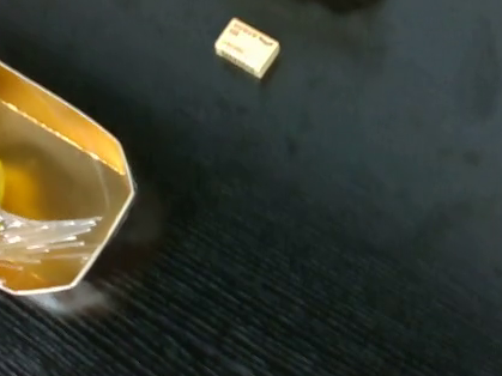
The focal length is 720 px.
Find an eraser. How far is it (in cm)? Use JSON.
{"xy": [241, 44], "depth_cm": 41.9}
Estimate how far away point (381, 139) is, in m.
0.405
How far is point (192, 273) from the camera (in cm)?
38.5
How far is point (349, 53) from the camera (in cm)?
41.7
